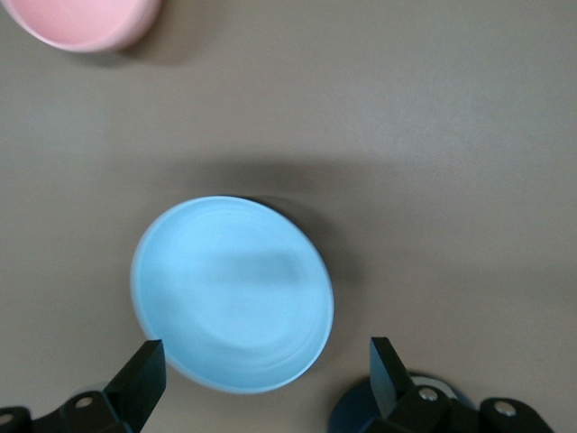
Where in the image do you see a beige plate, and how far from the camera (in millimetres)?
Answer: not in this picture
Estimate how far the light blue plate near (233, 293) lies from the point at (319, 139) in the physical scene. (Unit: millimetres) Roughly is fine.
Answer: 174
